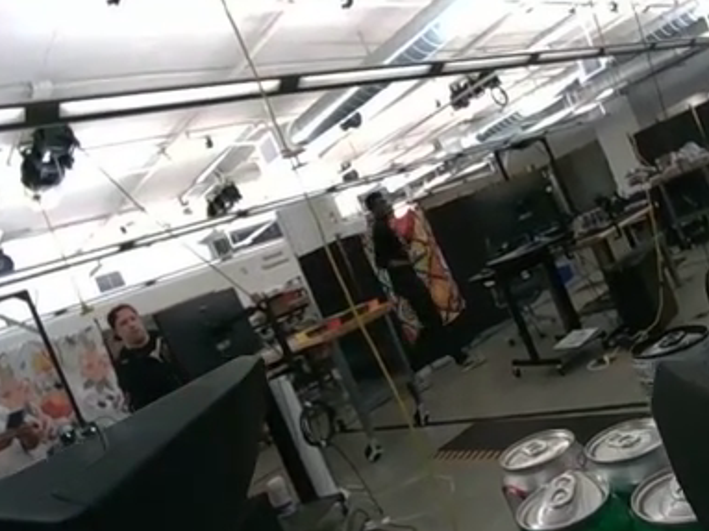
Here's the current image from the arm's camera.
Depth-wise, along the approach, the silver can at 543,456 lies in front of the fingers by 238 millimeters.
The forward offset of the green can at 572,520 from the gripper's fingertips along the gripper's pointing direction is 142 millimeters.
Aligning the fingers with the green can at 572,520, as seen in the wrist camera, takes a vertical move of 159 millimeters down.
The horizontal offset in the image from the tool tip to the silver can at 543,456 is 80 millimeters to the right.
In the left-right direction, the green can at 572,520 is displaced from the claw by 72 millimeters to the right.
